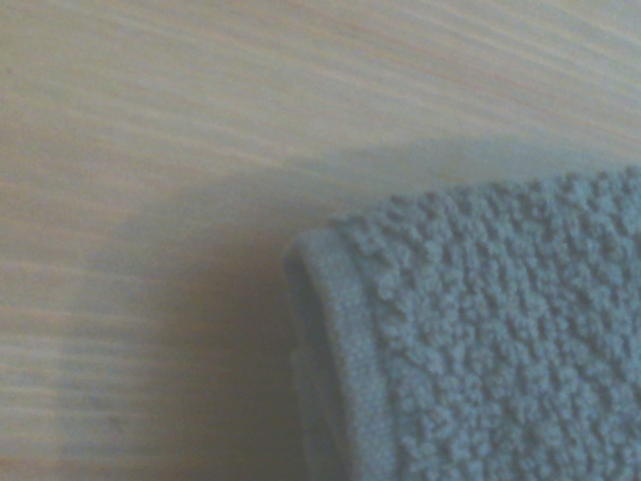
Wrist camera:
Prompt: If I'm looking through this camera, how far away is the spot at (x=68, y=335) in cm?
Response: 12.3

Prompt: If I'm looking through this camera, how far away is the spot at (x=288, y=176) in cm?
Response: 14.1

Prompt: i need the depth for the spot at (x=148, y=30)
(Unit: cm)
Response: 13.1

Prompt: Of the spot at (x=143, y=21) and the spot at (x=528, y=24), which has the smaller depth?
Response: spot at (x=143, y=21)

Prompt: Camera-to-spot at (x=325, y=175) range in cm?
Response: 14.4

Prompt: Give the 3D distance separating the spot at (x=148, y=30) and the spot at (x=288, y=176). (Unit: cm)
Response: 2.9

